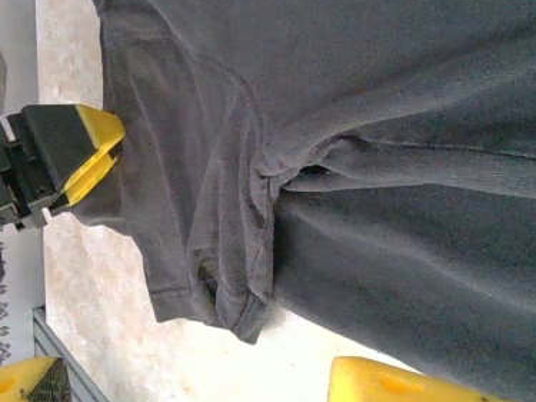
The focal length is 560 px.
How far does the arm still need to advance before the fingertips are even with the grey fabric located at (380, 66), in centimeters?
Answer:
16.6
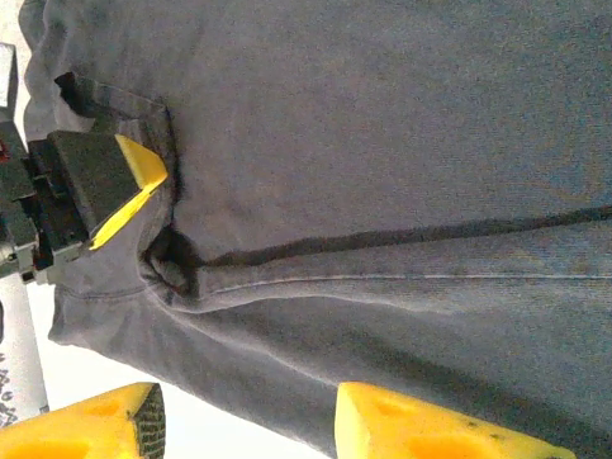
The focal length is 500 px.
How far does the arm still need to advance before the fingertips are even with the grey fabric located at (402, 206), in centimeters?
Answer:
11.5
